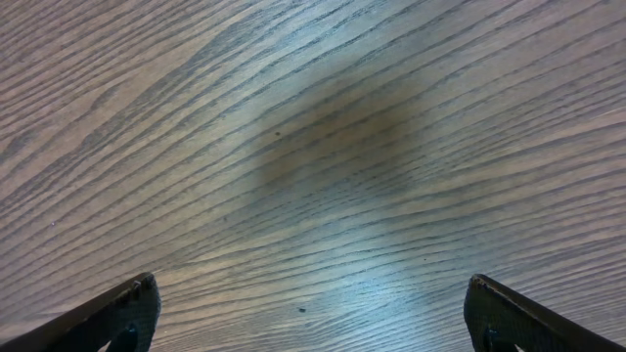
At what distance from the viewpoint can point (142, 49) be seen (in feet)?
0.578

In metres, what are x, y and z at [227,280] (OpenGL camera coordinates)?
(-0.057, -0.072, -0.217)

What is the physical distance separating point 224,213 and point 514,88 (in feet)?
0.584

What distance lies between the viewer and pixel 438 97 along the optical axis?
167 millimetres

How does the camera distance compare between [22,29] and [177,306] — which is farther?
[177,306]

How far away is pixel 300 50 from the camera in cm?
16.7

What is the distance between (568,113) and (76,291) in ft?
1.110

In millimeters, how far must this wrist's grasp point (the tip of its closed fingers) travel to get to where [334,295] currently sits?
126

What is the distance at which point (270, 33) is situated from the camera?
166 millimetres

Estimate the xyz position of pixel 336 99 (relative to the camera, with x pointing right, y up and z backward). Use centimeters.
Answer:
(1.5, 4.1, -17.3)

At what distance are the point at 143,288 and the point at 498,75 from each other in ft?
0.590

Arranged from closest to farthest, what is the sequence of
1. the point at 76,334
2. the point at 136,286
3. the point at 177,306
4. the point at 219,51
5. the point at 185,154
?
1. the point at 76,334
2. the point at 136,286
3. the point at 219,51
4. the point at 185,154
5. the point at 177,306

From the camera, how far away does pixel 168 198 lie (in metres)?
0.202

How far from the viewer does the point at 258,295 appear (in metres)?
0.218

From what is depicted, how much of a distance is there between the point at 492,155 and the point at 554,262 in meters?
0.079

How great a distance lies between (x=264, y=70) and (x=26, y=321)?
0.902ft

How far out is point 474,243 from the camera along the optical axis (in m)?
0.189

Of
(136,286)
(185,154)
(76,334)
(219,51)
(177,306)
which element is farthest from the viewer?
(177,306)

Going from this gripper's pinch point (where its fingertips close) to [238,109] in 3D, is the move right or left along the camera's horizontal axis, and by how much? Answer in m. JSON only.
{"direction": "left", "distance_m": 0.041}

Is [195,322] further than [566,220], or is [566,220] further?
[195,322]

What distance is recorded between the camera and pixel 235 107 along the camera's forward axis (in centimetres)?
18.0

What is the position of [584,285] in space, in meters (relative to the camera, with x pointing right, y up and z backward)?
(0.166, -0.067, -0.190)

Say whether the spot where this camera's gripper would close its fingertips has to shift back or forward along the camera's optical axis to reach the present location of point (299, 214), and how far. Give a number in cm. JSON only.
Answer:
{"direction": "forward", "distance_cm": 10.1}

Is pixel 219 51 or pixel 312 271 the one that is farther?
pixel 312 271

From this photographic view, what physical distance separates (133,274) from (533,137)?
267 mm

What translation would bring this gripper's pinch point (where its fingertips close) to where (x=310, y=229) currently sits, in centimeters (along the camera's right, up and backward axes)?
(0.0, 0.1, -10.3)

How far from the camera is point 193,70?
0.177 meters
